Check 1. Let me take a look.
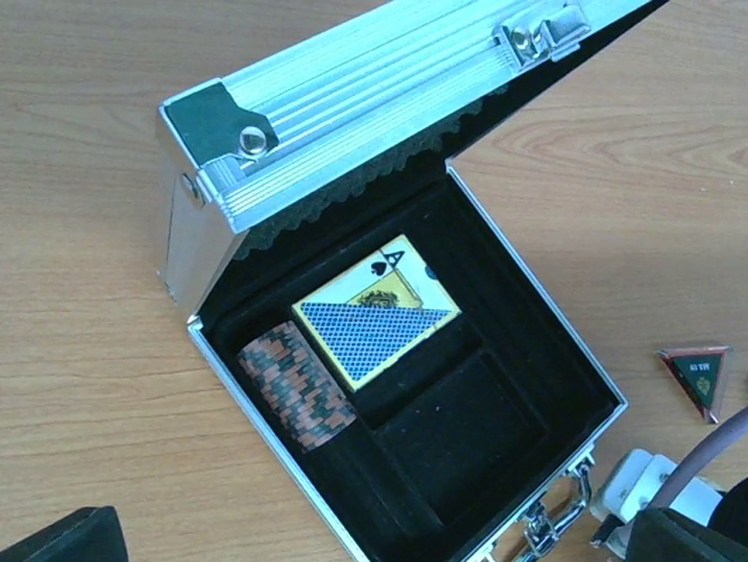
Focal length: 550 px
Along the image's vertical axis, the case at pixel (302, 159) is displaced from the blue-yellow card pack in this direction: up.
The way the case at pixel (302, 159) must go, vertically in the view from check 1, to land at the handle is down.
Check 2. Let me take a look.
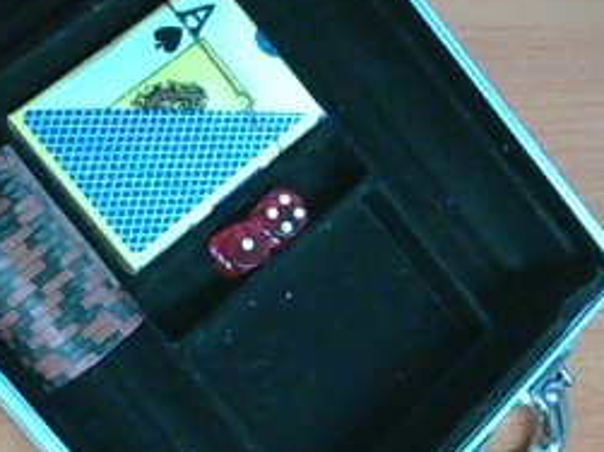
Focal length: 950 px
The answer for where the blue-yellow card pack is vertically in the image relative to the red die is up.
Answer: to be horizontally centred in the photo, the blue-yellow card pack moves right.
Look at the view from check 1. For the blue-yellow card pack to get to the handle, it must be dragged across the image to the right.
